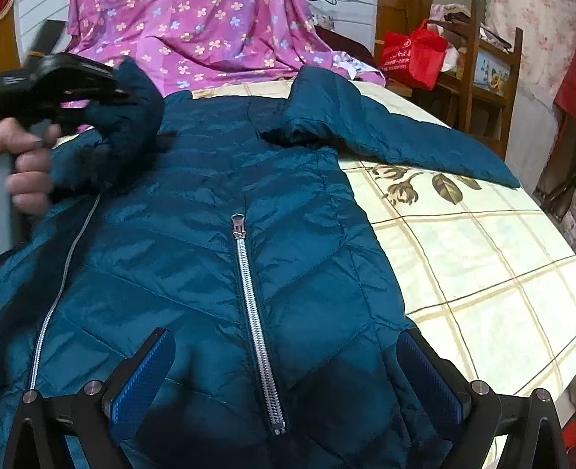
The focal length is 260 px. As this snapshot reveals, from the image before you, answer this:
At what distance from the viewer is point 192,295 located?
0.161 meters

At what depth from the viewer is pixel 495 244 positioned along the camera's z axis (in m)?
0.225

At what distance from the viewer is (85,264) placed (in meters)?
0.178

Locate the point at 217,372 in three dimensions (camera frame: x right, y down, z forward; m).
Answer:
(-0.039, 0.075, 0.127)

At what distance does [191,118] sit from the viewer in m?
0.396

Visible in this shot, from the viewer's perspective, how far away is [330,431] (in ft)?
0.335

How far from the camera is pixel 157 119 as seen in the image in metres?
0.262

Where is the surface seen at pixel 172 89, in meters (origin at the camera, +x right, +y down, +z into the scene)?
(-0.395, -0.515, 0.760)

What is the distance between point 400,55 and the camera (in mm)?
909

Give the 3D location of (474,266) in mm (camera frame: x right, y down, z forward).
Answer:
(176, 26, 203)

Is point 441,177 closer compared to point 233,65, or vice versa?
point 441,177

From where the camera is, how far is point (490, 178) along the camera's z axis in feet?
1.035

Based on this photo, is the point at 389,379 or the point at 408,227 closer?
the point at 389,379

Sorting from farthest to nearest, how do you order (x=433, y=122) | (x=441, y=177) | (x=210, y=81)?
(x=210, y=81)
(x=433, y=122)
(x=441, y=177)

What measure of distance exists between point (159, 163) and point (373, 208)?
0.844 feet

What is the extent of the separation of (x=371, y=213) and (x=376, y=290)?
10.6cm

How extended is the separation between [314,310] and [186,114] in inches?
16.20

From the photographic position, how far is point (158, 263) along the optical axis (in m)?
0.178

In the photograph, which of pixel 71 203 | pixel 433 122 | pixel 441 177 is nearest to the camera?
pixel 71 203

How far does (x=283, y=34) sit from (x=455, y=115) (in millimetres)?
762

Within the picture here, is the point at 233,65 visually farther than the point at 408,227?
Yes

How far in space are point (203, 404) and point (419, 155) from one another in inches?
14.33

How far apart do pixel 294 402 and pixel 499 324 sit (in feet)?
0.597
